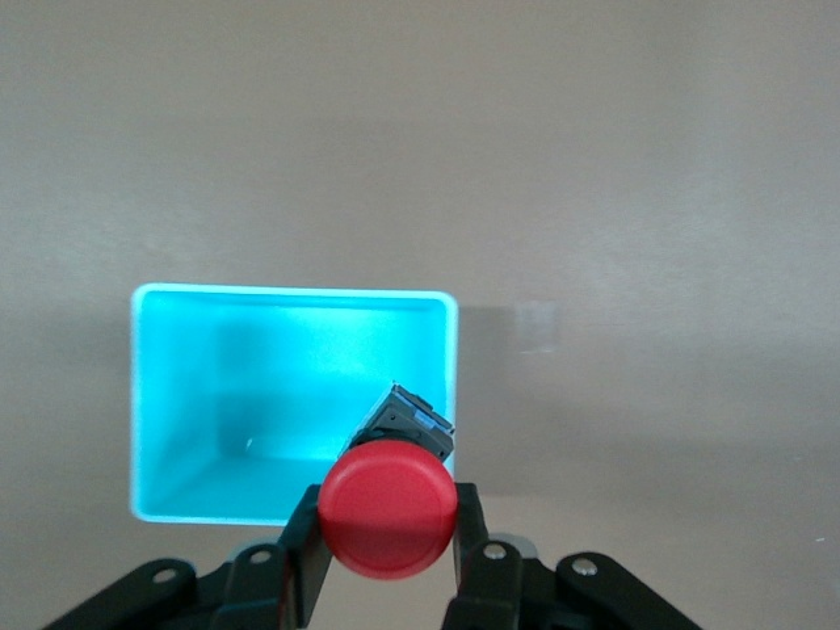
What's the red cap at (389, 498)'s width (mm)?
37 millimetres
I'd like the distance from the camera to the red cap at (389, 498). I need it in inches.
5 inches
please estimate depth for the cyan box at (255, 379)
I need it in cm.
29 centimetres
